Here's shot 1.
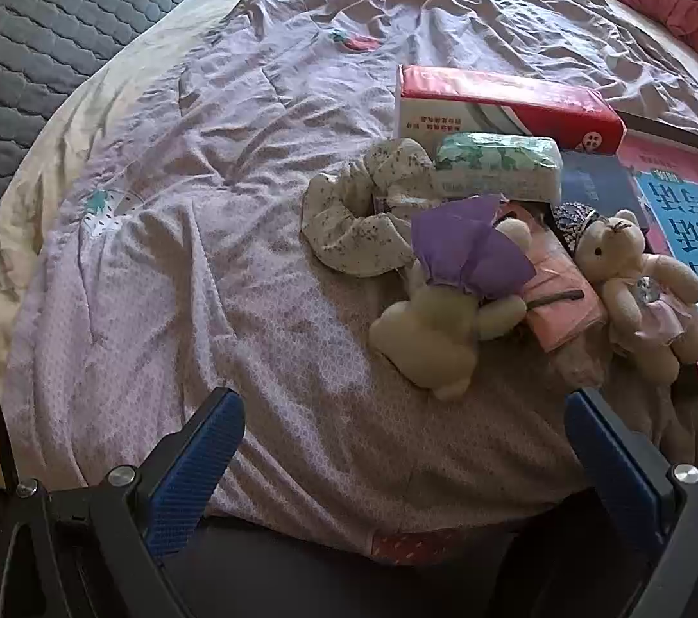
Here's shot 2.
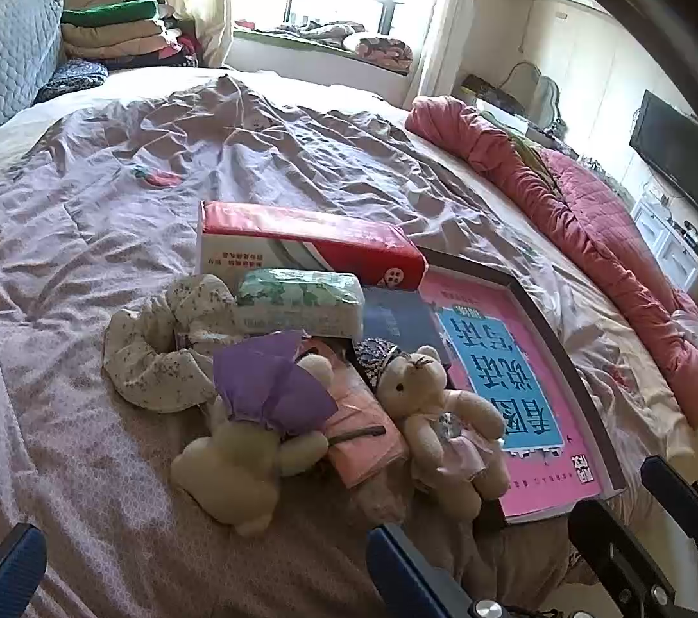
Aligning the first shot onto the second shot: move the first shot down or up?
down

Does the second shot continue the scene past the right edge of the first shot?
yes

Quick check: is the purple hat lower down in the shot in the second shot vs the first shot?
yes

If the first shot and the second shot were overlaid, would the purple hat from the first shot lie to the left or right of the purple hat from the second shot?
right

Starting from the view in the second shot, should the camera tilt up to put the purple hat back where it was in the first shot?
no

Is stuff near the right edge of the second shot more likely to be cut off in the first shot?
yes

